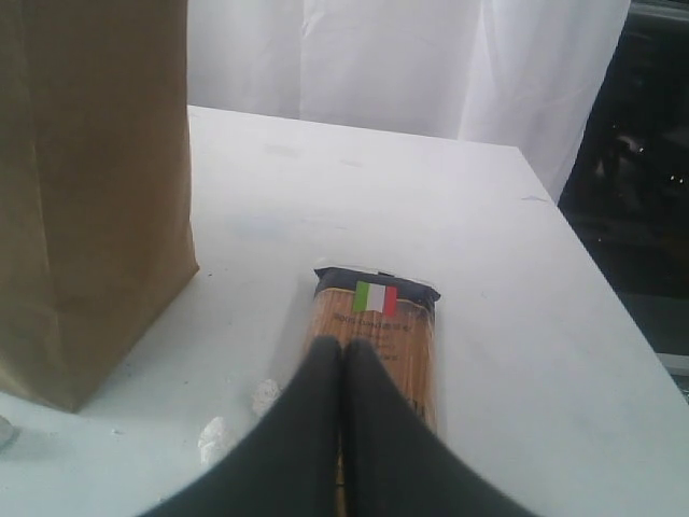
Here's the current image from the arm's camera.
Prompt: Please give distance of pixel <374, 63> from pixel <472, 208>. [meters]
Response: 0.299 metres

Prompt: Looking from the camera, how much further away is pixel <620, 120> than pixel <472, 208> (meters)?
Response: 0.942 metres

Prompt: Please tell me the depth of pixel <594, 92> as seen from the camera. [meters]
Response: 0.769 metres

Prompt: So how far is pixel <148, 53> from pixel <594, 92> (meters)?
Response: 0.693 metres

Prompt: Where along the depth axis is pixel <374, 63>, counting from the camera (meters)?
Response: 0.739 metres

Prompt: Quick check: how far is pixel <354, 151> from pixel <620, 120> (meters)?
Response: 1.160 metres

